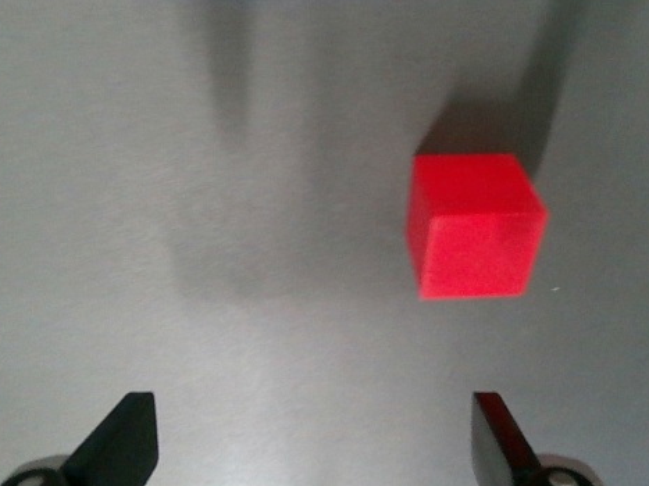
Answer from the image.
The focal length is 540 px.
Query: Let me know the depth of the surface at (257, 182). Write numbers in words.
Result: nineteen centimetres
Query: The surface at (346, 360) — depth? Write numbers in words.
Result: twenty-five centimetres
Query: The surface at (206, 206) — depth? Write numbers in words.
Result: nineteen centimetres
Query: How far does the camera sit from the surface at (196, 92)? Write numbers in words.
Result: sixteen centimetres
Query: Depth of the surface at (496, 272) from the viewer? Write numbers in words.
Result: seventeen centimetres
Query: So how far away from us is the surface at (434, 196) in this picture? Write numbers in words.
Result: sixteen centimetres
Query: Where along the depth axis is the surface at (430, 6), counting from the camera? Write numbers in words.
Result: fifteen centimetres
